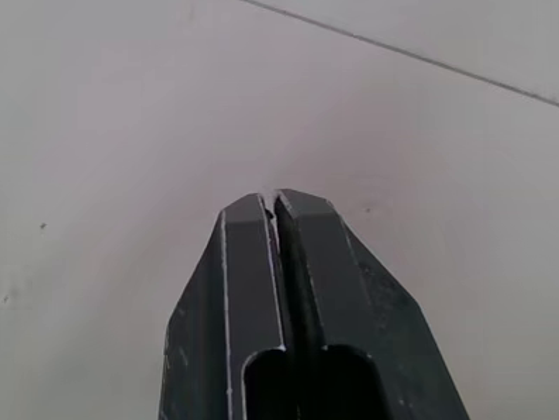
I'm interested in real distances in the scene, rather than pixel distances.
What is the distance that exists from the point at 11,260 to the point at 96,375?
39 mm

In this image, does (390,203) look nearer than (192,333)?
No

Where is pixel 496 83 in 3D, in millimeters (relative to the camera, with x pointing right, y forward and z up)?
(59, 157, 35)

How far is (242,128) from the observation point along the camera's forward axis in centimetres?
14.9

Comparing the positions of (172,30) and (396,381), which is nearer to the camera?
(396,381)

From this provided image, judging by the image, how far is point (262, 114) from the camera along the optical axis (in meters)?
0.152

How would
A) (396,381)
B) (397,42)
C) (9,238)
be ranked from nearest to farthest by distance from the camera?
(396,381) → (9,238) → (397,42)

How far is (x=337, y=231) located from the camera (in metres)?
0.076

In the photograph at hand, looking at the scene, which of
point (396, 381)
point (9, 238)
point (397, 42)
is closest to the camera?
point (396, 381)

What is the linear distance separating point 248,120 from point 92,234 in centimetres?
5.2

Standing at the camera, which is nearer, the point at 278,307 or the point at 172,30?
the point at 278,307

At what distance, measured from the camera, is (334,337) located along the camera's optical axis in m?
0.062

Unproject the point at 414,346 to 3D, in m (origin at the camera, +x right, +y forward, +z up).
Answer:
(0.015, 0.064, -0.015)

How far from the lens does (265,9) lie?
0.177 metres

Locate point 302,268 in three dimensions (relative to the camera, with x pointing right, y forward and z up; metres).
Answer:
(0.003, 0.071, -0.007)

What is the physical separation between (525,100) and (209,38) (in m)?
0.092

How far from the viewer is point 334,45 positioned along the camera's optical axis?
166mm

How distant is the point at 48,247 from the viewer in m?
0.133

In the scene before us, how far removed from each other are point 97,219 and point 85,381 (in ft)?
0.132

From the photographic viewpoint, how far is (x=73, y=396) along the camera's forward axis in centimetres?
11.5

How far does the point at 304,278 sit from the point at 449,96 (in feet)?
0.334

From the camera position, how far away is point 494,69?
0.519ft
